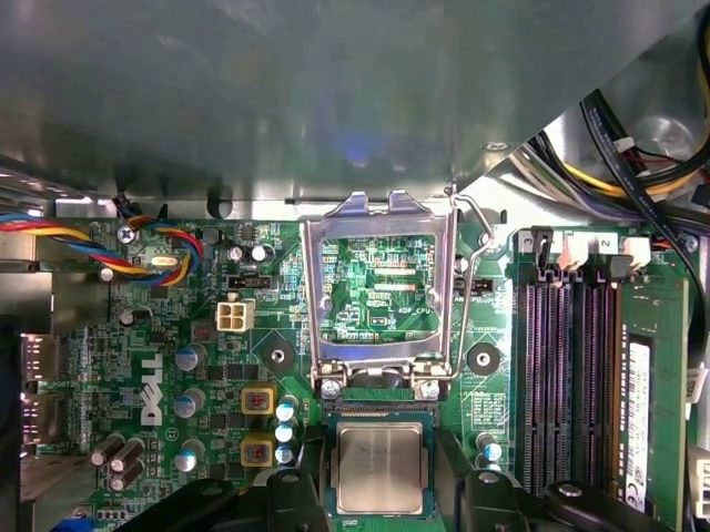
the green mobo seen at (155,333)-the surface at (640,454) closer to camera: The surface at (640,454).
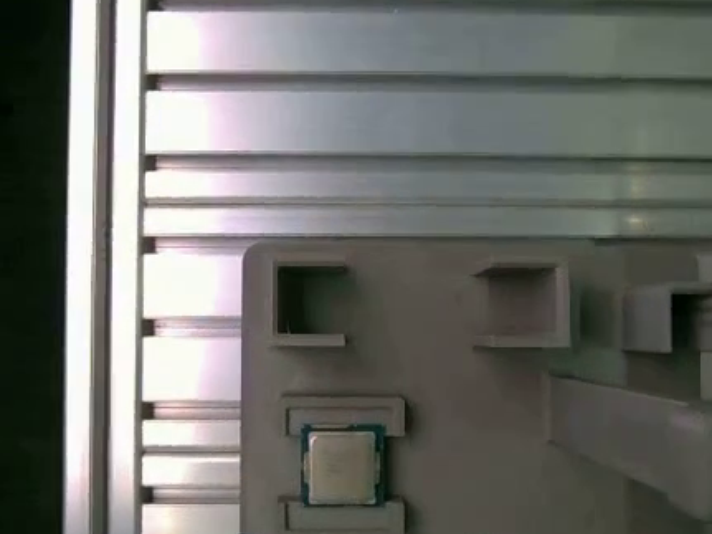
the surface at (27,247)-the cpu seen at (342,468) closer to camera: The cpu seen at (342,468).
